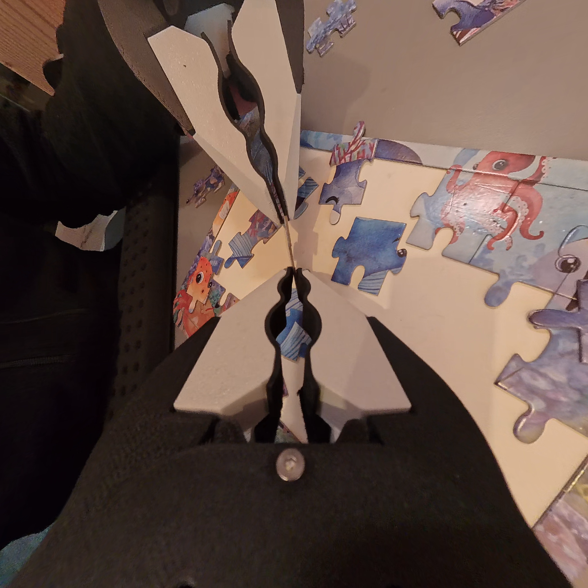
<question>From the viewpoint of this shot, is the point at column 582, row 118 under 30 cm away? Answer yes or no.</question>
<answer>yes</answer>
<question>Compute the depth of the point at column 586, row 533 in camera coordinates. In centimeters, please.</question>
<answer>about 9.1 cm</answer>
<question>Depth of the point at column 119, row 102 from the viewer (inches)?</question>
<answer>about 9.4 in</answer>
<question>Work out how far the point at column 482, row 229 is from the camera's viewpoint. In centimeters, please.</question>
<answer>about 12.8 cm</answer>
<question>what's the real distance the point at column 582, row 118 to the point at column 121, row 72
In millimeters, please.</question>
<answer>about 331 mm</answer>
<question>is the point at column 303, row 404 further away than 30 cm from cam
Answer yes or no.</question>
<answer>no</answer>
